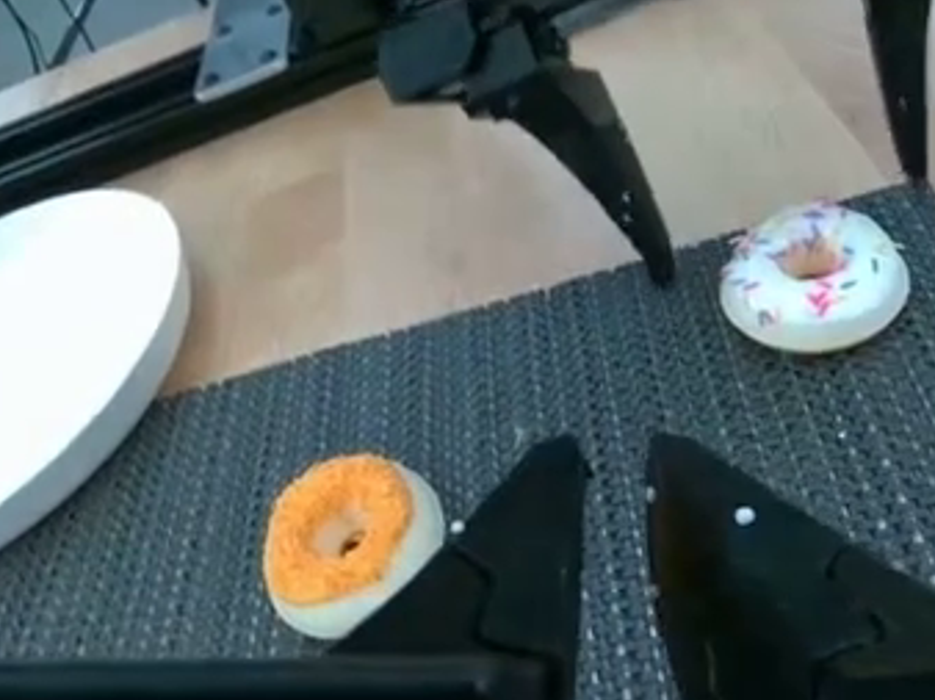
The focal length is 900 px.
Query: wrist view, fingers at the orange donut @ x=349, y=535, up or down?
Result: Down.
Query: left or right of the jaws: the orange donut @ x=349, y=535
Result: Left.
Query: Along the line the hand is pointing, how far ahead of the fingertips does the orange donut @ x=349, y=535 lie, in inches?
Result: 4.2 inches.
